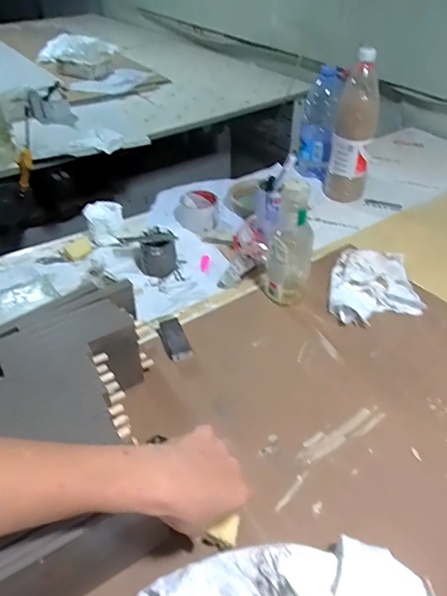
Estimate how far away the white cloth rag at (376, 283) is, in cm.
76.9
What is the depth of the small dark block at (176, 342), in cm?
68.1
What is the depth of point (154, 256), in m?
0.810
